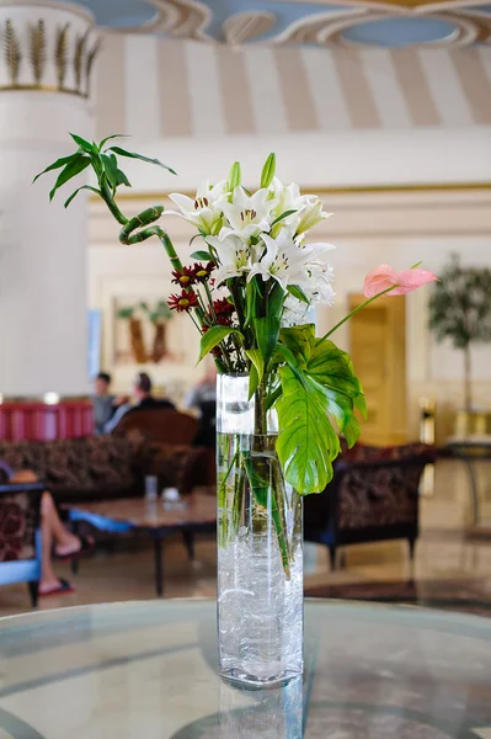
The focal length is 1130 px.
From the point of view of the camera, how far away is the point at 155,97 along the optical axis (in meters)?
11.3

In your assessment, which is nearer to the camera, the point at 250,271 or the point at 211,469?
the point at 250,271

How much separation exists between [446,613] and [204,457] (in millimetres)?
5713

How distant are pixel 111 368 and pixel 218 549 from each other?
47.8 feet

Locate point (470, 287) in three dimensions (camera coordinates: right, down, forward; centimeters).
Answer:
(294, -107, 1471)

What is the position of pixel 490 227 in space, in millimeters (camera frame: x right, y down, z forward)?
(3064, -1778, 14109)

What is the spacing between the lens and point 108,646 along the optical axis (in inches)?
84.4

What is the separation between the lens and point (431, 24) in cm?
912

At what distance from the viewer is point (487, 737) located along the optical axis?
167 cm

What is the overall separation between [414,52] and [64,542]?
24.3 feet

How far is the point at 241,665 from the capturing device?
1873mm

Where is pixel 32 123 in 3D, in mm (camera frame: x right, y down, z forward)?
(-1516, -1748, 8031)

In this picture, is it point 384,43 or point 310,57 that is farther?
point 310,57

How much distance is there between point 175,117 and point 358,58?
7.13ft

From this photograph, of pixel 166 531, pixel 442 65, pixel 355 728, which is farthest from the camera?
pixel 442 65

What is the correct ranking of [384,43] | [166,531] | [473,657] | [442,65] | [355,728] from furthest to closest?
1. [442,65]
2. [384,43]
3. [166,531]
4. [473,657]
5. [355,728]

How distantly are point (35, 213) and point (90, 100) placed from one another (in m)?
1.01

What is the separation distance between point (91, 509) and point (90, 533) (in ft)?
1.54

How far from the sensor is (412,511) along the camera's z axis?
7.39 metres

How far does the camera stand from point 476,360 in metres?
15.4

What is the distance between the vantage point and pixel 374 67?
11.8 m

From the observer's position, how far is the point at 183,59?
11625 millimetres

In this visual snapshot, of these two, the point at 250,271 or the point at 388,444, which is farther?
the point at 388,444
